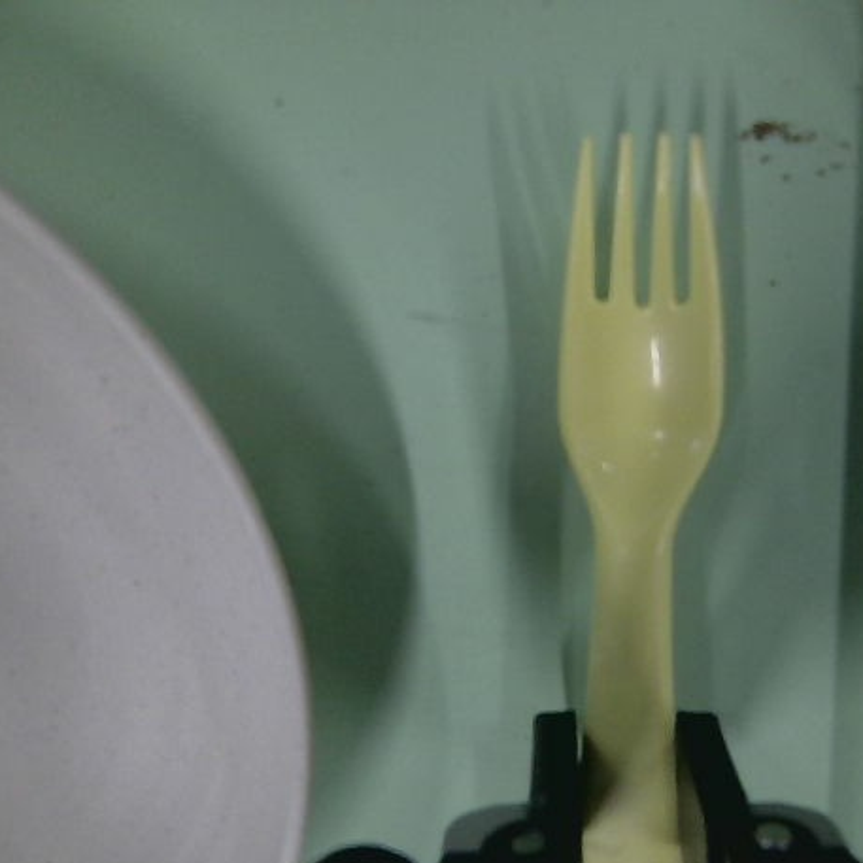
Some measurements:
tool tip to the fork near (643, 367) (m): 0.075
